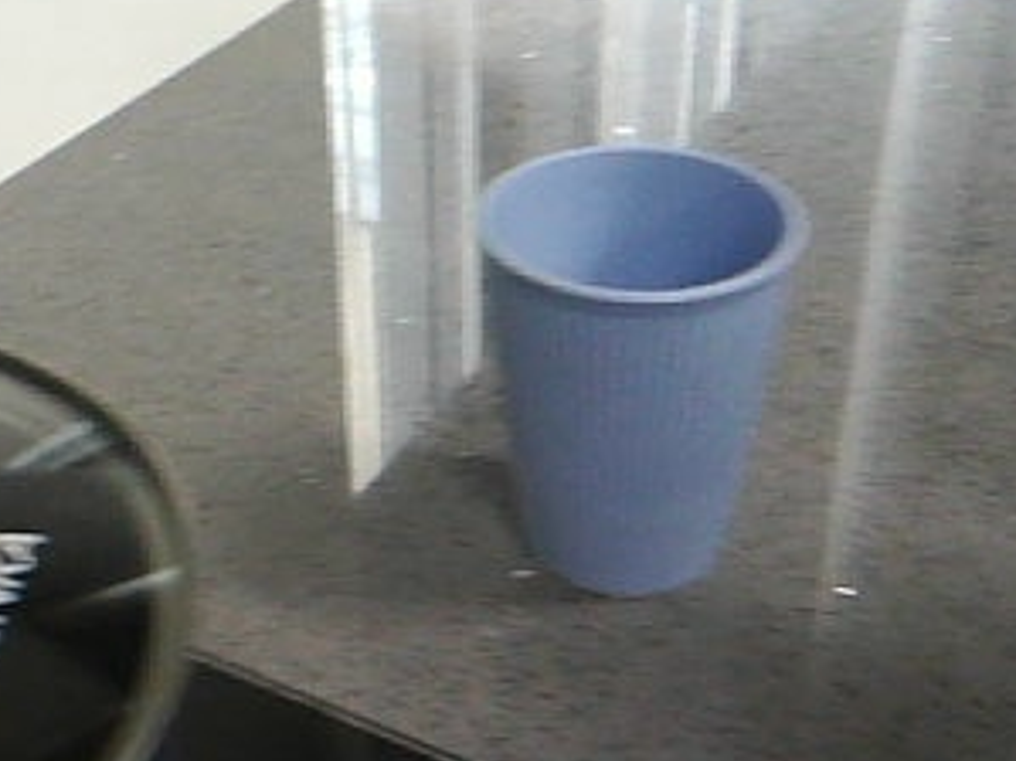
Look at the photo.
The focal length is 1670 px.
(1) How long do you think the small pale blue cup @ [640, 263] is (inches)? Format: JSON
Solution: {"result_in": 4.8}
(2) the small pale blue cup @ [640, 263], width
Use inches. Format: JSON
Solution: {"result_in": 2.8}
